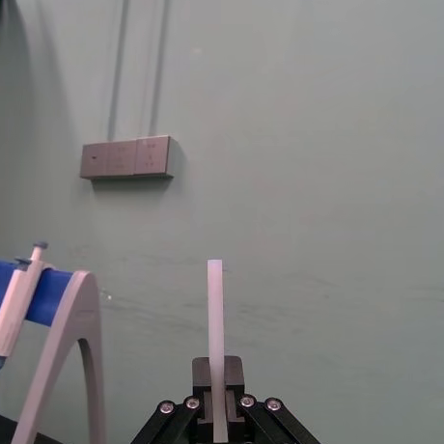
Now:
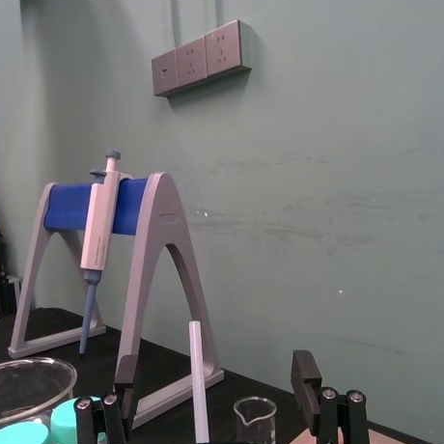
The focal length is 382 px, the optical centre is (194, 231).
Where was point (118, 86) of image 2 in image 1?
[43, 157]
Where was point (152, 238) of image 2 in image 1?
[67, 334]
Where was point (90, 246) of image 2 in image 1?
[0, 331]
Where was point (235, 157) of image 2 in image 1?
[146, 250]
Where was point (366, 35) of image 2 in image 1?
[268, 176]
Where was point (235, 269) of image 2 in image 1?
[130, 356]
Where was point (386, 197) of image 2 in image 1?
[270, 310]
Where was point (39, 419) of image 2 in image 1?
out of view
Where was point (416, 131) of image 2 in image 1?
[297, 260]
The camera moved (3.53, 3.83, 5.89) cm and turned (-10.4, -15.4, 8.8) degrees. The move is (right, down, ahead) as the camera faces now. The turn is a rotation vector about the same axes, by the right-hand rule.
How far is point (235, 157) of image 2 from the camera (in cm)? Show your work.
Same point in image 1: (146, 250)
Lens distortion: small
Without the rotation = (146, 250) rotated by (10.4, 15.4, -8.8) degrees = (247, 179)
Shift in y = 179 - 157 = 22 px
Pixels from centre = 179 - 231 = -52 px
Depth = (focal length · move down - pixels from centre · move ahead) / shift = (382 · 3.83 - (-52) · 5.89) / 22 = (1463.06 - (-306.28)) / 22 = 1769.34 / 22 = 80.4 cm
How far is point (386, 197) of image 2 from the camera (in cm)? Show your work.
Same point in image 1: (270, 310)
Lens distortion: small
Without the rotation = (270, 310) rotated by (10.4, 15.4, -8.8) degrees = (390, 222)
Shift in y = 222 - 197 = 25 px
Pixels from centre = 222 - 231 = -9 px
Depth = (focal length · move down - pixels from centre · move ahead) / shift = (382 · 3.83 - (-9) · 5.89) / 25 = (1463.06 - (-53.01)) / 25 = 1516.07 / 25 = 60.6 cm
